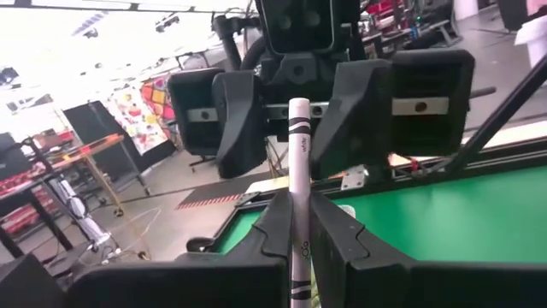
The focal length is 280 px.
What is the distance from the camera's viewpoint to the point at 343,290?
0.061 meters

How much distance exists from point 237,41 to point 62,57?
4.854 metres

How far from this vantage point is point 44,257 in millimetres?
3031

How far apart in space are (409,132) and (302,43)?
9.0cm

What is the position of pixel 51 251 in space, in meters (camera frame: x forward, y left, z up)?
(3.113, 2.548, -1.073)

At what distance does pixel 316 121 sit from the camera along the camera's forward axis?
0.582 ft

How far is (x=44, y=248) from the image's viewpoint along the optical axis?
326.6 centimetres

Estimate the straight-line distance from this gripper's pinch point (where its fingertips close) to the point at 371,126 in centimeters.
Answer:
6.7

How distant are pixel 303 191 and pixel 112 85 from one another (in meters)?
5.993

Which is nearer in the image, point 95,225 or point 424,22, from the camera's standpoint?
point 95,225

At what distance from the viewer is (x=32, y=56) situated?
4.048m

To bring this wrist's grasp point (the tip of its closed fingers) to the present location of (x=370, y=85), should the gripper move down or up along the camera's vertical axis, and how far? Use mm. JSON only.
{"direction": "up", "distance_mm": 55}

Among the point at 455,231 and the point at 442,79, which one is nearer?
the point at 442,79

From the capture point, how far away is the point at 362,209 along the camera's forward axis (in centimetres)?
55.4

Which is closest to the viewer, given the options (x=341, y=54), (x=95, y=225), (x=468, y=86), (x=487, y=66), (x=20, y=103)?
(x=468, y=86)

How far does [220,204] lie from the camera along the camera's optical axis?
9.686 ft

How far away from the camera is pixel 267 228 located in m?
0.074

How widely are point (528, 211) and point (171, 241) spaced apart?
8.885 feet

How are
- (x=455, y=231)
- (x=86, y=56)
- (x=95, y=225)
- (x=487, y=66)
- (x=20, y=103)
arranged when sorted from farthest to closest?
(x=86, y=56) > (x=20, y=103) > (x=487, y=66) > (x=95, y=225) > (x=455, y=231)

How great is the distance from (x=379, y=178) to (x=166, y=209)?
129.85 inches

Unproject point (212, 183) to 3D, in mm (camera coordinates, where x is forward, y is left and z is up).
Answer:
(3614, 828, -351)

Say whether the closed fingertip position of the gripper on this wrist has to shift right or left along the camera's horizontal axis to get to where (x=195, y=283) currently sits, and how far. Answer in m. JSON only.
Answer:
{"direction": "left", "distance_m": 0.020}

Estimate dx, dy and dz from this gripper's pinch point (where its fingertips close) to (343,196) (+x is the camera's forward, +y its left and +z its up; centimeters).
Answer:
(50.5, -13.9, -6.9)

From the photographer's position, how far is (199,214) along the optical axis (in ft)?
9.597

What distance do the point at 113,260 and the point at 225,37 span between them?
2616 mm

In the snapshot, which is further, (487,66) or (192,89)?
(487,66)

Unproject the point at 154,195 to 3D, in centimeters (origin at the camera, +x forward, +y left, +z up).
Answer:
(409.9, 180.7, -57.7)
